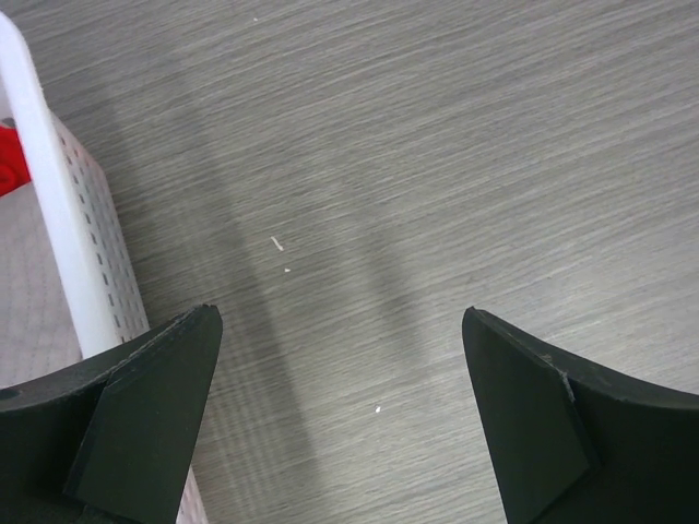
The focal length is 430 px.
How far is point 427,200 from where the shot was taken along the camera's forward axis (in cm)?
26.5

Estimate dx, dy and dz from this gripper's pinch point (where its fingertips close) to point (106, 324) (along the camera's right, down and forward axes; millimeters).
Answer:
(-88, 4, 10)

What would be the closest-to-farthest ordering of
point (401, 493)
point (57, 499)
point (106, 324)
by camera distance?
point (57, 499)
point (106, 324)
point (401, 493)

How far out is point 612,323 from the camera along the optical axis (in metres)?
0.257

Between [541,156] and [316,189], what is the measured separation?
0.141 metres

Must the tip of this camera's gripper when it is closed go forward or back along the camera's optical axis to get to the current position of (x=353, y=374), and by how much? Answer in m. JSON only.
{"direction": "forward", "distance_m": 0.113}

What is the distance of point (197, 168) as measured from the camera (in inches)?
10.69

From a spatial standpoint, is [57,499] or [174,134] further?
[174,134]

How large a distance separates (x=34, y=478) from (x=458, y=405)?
232mm

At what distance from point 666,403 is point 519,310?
0.662 feet

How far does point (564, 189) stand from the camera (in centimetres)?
26.2

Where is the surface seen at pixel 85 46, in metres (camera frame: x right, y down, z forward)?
(-0.174, -0.143, 0.278)

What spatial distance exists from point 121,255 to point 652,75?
33.6 cm

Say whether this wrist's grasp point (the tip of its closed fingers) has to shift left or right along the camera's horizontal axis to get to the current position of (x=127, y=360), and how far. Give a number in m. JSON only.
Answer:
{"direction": "left", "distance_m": 0.046}

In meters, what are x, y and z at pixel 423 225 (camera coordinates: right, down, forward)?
(0.045, -0.024, 0.265)

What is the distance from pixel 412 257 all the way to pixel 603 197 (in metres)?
0.123

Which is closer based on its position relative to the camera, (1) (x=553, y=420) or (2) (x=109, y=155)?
(1) (x=553, y=420)

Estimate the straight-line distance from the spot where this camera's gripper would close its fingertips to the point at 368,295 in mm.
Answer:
115

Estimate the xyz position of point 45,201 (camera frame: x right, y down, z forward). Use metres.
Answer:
(-0.117, -0.024, 0.163)

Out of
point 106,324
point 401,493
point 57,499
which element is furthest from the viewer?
point 401,493

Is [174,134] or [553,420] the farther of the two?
[174,134]

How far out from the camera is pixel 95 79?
27.7cm

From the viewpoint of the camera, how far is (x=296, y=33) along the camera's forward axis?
273 millimetres

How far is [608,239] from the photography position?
260 millimetres

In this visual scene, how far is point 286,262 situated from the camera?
26.7 cm

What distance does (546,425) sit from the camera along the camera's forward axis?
0.089 m

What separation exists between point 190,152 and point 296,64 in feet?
0.287
